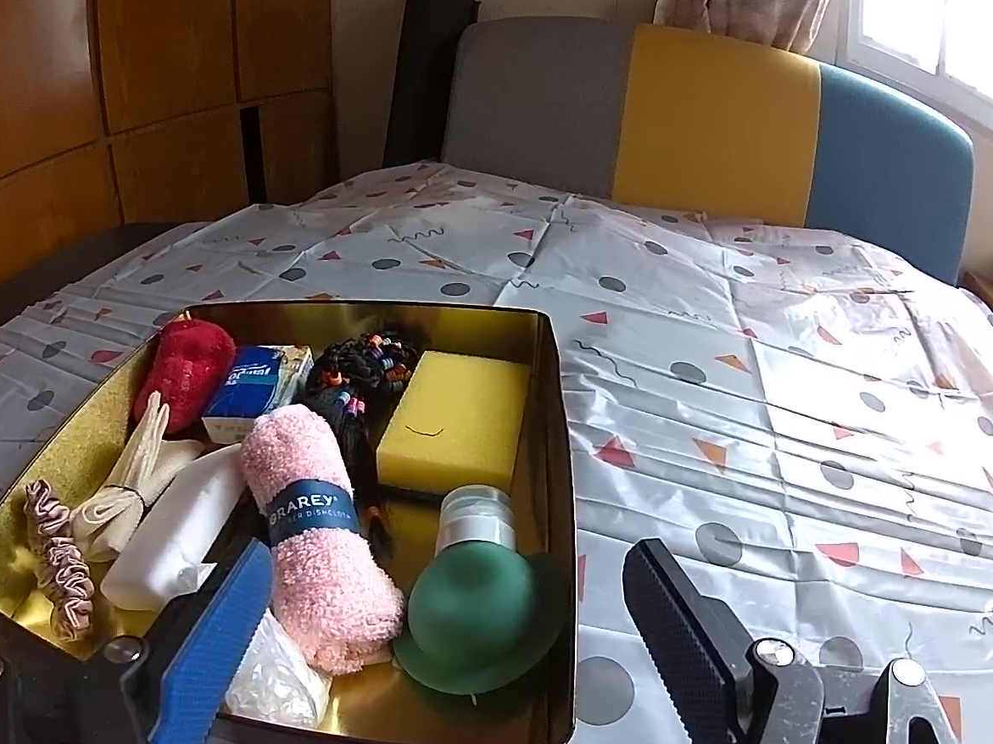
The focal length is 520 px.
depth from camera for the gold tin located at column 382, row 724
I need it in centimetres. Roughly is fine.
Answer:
18
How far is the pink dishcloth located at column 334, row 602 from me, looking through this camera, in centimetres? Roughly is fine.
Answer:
18
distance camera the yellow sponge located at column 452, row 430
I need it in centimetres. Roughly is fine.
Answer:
27
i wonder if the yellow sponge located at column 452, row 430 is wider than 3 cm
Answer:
yes
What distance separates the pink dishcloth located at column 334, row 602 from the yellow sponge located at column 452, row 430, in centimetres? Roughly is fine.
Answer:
11
